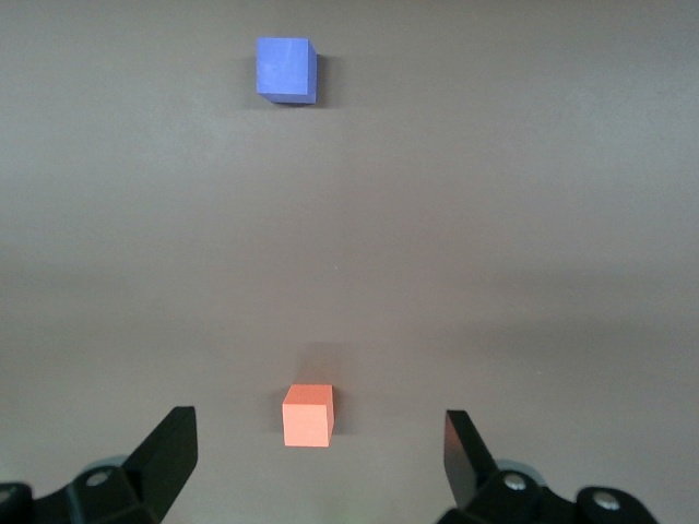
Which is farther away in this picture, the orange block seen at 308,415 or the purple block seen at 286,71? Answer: the orange block
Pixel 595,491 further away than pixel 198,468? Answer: no
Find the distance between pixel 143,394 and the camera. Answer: 64.3 cm
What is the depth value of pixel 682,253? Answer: 54.7 cm
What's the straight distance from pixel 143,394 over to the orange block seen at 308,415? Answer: 27.1 cm
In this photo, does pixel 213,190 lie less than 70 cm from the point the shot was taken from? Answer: yes
